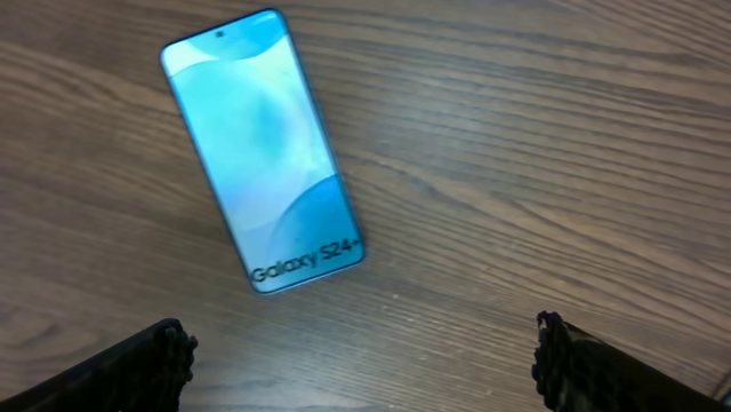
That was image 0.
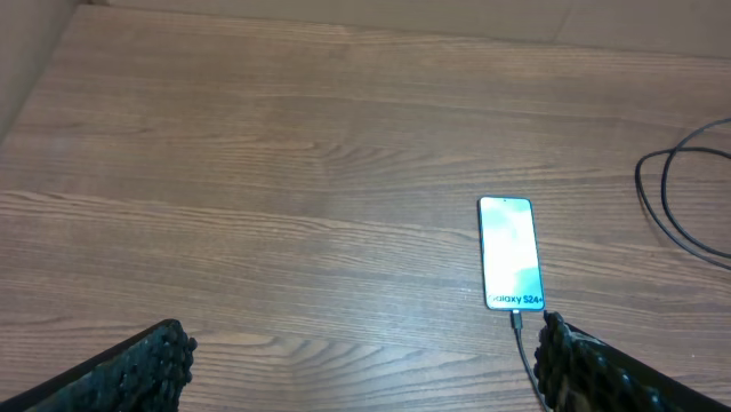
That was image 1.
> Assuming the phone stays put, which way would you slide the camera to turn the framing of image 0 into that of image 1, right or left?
left
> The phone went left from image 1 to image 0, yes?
yes
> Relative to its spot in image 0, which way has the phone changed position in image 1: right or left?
right
